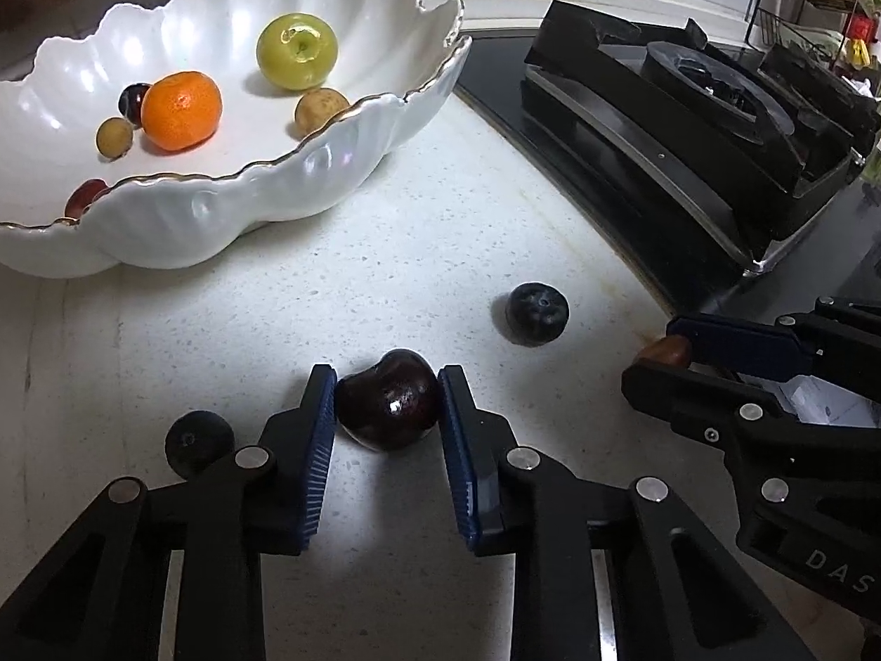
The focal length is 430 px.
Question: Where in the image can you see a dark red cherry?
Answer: (388, 413)

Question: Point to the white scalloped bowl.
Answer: (223, 219)

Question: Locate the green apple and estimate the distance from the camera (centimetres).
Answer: (297, 50), 22 centimeters

